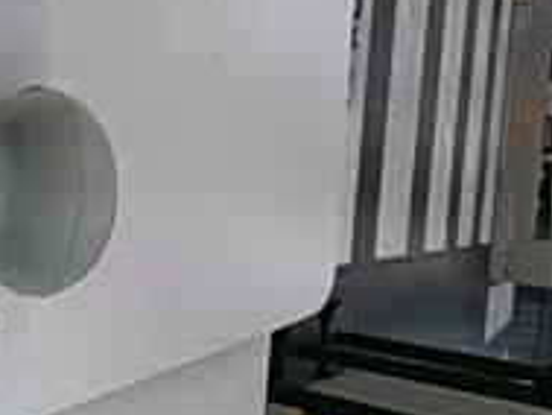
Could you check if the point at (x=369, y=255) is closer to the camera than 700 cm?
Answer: Yes.
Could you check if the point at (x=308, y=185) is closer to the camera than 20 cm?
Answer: No.
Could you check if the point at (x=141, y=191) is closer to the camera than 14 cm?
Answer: No.
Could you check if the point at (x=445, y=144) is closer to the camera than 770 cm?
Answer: Yes.
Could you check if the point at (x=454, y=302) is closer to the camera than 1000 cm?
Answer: Yes.
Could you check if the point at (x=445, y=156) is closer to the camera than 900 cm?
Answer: Yes.
